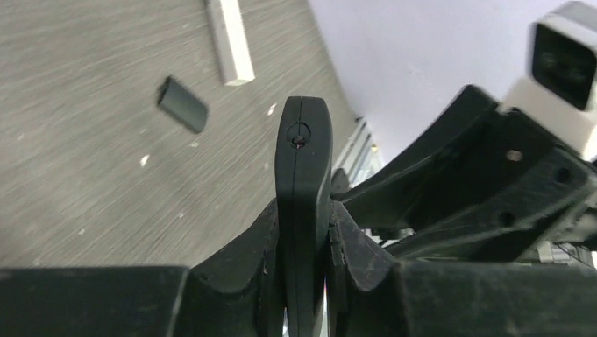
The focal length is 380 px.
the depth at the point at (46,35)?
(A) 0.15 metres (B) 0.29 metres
B
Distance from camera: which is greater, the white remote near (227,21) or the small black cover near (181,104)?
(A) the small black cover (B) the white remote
B
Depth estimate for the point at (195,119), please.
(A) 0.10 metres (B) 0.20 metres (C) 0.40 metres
C
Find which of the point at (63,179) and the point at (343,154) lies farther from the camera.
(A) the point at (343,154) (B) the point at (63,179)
A
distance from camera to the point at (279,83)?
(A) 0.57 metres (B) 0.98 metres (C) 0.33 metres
A
